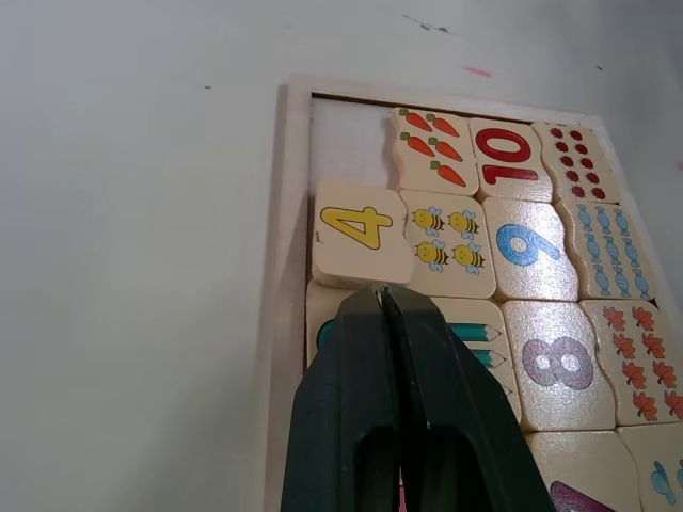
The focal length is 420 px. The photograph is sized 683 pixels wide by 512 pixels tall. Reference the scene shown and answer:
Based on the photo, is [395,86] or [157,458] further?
[395,86]

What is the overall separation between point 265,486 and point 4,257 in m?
0.088

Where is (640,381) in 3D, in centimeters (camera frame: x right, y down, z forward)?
(8.5, 3.6, 11.8)

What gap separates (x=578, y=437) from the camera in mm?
107

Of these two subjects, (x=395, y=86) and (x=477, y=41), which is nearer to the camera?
(x=395, y=86)

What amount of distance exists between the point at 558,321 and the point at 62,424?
0.428 ft

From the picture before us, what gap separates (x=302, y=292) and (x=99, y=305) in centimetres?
5.2

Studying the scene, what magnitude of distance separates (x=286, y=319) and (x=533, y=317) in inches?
2.77

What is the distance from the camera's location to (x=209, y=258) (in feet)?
0.383

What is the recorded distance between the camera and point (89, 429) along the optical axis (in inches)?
3.70

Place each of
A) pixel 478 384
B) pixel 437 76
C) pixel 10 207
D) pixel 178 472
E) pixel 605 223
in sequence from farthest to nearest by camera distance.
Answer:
pixel 437 76, pixel 605 223, pixel 10 207, pixel 178 472, pixel 478 384

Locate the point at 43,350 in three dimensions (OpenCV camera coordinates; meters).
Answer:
(-0.072, 0.023, 0.099)

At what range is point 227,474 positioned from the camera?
0.095m

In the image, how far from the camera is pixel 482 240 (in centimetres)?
12.9

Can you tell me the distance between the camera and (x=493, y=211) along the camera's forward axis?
0.135 metres

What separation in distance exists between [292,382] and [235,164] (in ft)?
0.231

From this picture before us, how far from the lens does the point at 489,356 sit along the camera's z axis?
0.112 metres

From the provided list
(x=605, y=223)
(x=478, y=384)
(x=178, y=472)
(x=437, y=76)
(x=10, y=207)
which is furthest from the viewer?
(x=437, y=76)

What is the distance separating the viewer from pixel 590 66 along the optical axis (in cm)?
19.1

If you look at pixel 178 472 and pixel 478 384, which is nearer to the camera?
pixel 478 384

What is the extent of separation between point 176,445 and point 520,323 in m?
0.094

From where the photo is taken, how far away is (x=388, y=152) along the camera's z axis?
0.144 meters

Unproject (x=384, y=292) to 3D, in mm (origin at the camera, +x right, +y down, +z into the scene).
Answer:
(10, 8, 96)
